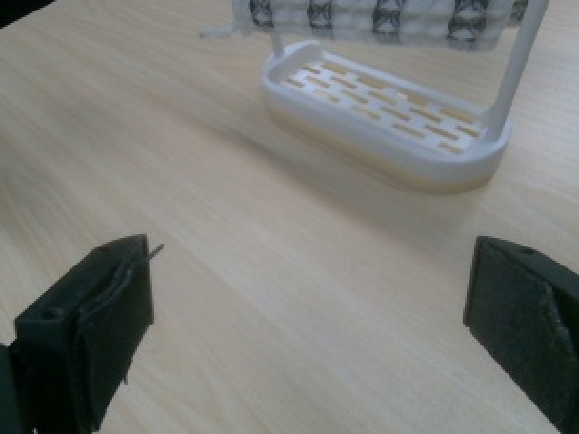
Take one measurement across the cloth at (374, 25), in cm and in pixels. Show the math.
Actual size ≈ 13.3 cm
Endpoints: (235, 25), (505, 25)
Apparent size = 505 - 235 = 270 px
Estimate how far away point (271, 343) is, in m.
0.19
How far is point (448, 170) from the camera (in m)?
0.21
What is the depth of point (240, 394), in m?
0.18
